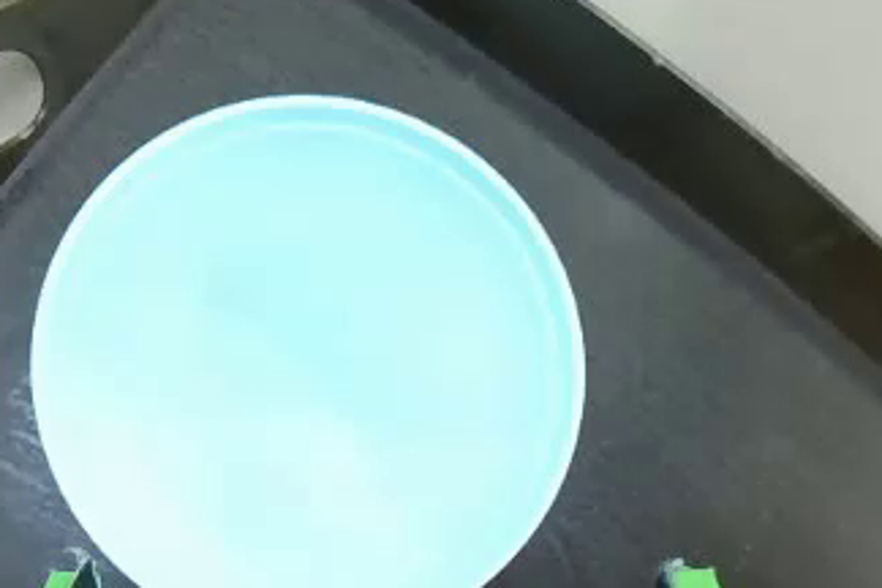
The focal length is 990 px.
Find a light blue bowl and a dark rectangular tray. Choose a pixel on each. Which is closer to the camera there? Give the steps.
Light blue bowl: at (308, 341), depth ≈ 19.9 cm
Dark rectangular tray: at (798, 426), depth ≈ 26.4 cm
Compare the depths: 19.9 < 26.4
Closer: light blue bowl
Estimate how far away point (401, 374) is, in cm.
20.1
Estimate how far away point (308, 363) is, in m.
0.198
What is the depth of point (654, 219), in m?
0.266
